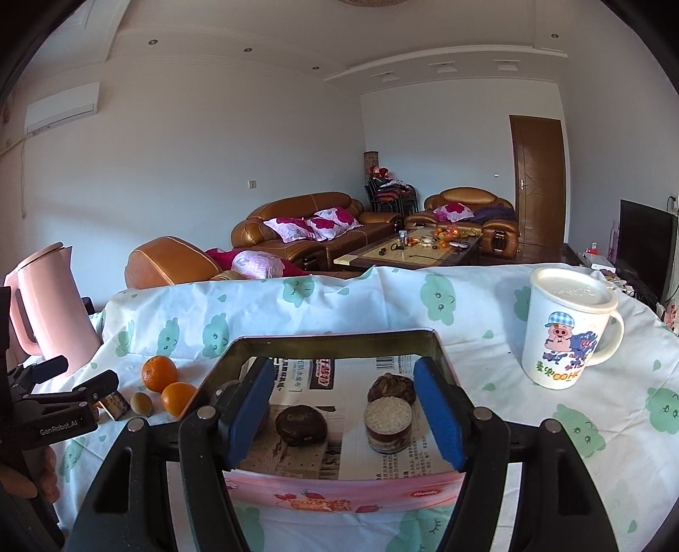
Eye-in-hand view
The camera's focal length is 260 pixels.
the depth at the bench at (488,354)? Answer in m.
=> 0.250 m
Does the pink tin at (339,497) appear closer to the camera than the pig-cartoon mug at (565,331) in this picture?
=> yes
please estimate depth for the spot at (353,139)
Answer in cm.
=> 399.3 cm
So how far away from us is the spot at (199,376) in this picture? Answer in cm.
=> 26.1 cm
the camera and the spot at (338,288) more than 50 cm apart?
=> no
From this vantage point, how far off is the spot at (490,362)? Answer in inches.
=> 9.3 in
